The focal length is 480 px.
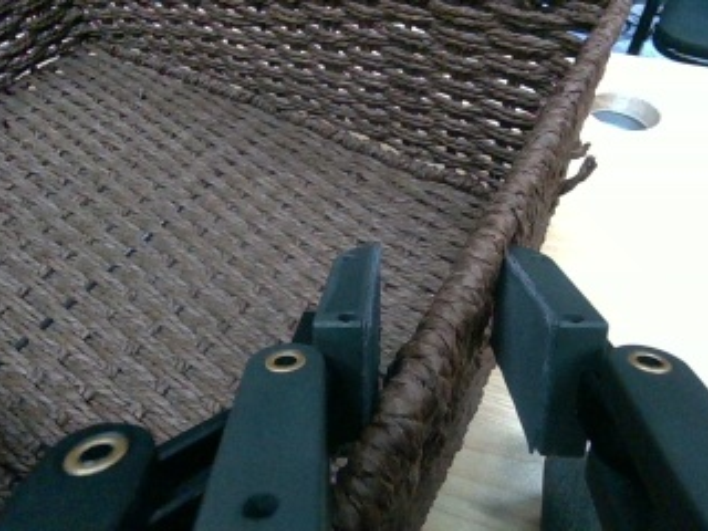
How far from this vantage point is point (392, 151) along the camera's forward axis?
27.7cm

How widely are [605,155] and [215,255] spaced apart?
241mm

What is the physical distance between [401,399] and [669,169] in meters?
0.292

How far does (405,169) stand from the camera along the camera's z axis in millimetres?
272

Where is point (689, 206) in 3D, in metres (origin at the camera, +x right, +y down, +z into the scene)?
(0.192, -0.034, 0.259)

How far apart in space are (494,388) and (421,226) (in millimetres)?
90

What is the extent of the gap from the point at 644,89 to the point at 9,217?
1.361 ft

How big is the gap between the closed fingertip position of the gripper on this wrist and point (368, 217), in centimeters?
14.5

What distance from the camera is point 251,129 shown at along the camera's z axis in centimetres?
30.3

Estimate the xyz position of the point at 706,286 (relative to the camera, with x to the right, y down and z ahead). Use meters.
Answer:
(0.175, 0.010, 0.225)

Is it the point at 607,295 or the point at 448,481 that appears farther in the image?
the point at 607,295

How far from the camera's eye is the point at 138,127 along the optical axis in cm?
31.0

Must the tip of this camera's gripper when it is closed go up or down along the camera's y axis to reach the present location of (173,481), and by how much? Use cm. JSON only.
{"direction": "down", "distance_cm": 2.2}

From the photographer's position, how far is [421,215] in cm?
25.2

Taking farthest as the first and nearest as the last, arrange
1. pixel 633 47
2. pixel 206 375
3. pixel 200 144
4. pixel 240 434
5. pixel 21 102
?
pixel 633 47
pixel 21 102
pixel 200 144
pixel 206 375
pixel 240 434

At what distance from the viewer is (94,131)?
309 millimetres

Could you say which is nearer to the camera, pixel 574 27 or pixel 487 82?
pixel 574 27

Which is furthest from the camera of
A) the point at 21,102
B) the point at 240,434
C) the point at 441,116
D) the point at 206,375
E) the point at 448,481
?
the point at 21,102

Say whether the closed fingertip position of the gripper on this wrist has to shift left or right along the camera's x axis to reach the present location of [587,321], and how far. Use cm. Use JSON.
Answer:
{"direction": "right", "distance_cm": 1.7}

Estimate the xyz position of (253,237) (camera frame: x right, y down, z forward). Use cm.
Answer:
(-5.0, -1.4, 24.9)

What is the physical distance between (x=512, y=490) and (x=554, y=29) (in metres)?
0.184

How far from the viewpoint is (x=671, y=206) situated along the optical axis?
0.260 meters

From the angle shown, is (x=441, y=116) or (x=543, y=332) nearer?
(x=543, y=332)

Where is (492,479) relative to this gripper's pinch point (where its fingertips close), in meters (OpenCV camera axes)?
(0.034, 0.074, 0.065)

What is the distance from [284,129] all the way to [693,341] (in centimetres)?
24.9

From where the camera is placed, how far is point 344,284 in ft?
0.283

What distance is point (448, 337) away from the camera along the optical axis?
0.080 m
